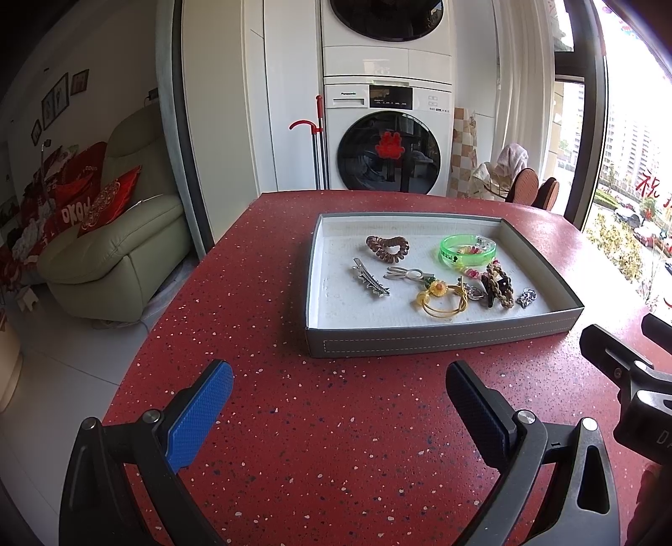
distance camera to pixel [150, 271] = 83.9cm
depth at pixel [248, 150] = 83.6cm
farther object (pixel [269, 143] | pixel [250, 444]) = pixel [269, 143]
pixel [500, 226]-pixel [214, 291] closer to camera = pixel [214, 291]
distance camera to pixel [278, 283] = 29.4cm
real distance pixel [500, 226] to pixel [150, 271] = 112.2cm
pixel [214, 291] to pixel [269, 143] straight line = 102.5cm
